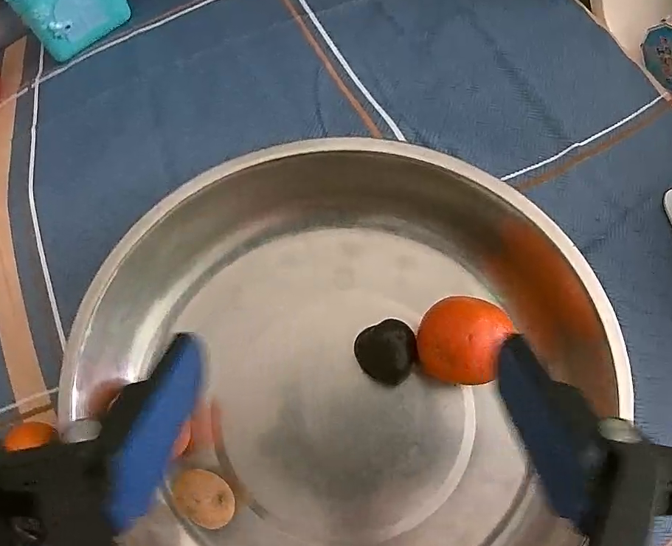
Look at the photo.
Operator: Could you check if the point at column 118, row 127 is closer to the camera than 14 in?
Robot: Yes.
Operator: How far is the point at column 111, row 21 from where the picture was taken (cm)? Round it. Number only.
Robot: 27
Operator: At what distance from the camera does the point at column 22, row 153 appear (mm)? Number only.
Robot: 240
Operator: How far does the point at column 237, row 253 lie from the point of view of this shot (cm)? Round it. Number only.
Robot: 21
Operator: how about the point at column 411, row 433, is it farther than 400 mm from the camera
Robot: No.
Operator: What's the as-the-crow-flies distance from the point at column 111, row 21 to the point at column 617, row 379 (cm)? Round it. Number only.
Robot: 38
